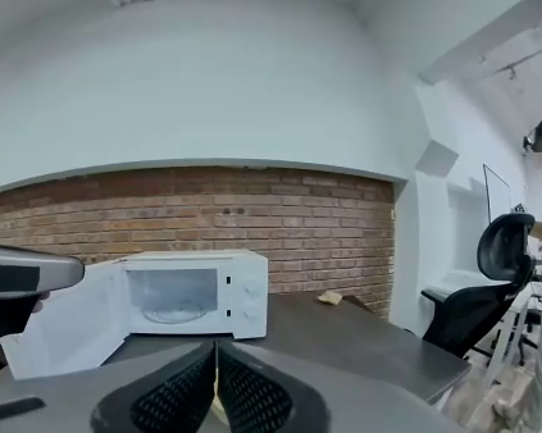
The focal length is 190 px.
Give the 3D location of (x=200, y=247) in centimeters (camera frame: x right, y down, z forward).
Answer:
(-34.1, 15.1, 89.1)

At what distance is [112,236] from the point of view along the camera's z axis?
2.459ft

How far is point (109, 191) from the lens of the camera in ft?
2.51

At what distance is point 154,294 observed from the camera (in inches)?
23.45

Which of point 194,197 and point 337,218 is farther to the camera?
point 337,218

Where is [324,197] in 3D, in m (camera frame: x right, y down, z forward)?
(0.305, -0.107, 1.133)

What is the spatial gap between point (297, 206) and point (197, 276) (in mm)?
649

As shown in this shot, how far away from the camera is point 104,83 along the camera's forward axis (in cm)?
68.5

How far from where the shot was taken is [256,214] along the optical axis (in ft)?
3.28

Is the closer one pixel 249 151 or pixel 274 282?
pixel 249 151

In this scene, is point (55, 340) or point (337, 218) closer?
point (55, 340)

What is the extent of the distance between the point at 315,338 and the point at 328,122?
40.12 inches

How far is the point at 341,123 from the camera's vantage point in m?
1.07

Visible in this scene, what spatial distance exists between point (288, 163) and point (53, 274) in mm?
959

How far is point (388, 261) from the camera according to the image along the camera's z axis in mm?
1255

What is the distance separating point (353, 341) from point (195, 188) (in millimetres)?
905

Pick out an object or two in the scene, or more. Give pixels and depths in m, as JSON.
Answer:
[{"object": "microwave", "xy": [194, 294], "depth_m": 0.645}]

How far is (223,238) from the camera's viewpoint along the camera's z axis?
0.93 metres
